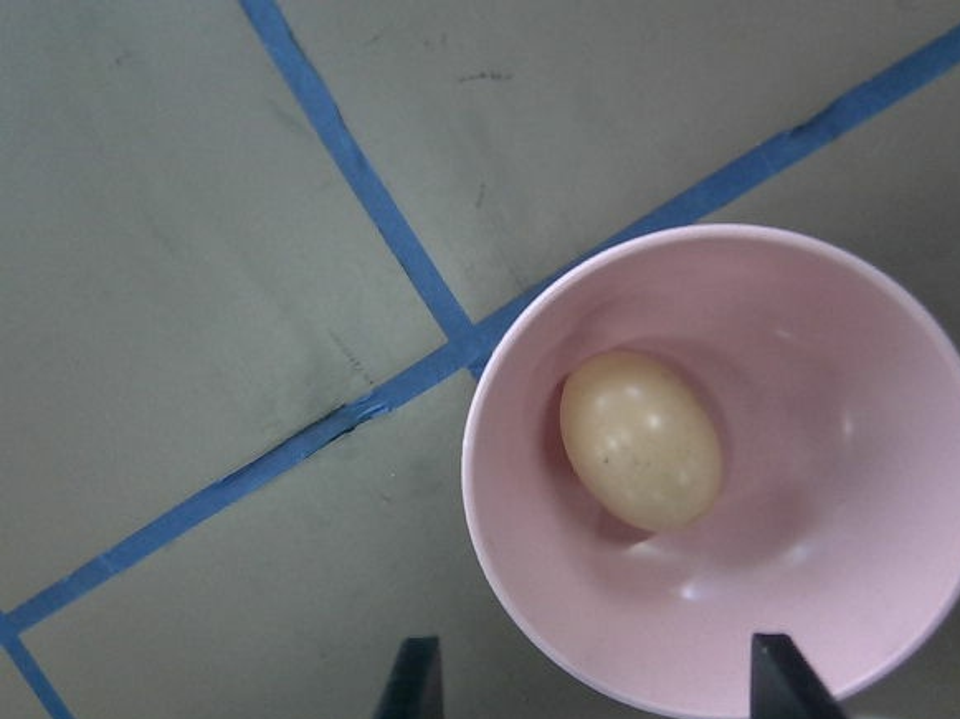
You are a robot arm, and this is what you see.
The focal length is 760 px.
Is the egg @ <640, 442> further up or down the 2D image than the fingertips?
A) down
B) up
B) up
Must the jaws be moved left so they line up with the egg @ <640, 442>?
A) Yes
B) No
B) No
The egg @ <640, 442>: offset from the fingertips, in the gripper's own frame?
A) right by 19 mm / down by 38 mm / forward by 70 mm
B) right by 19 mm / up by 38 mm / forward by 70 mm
B) right by 19 mm / up by 38 mm / forward by 70 mm
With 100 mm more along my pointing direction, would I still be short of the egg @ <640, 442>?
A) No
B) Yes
A) No
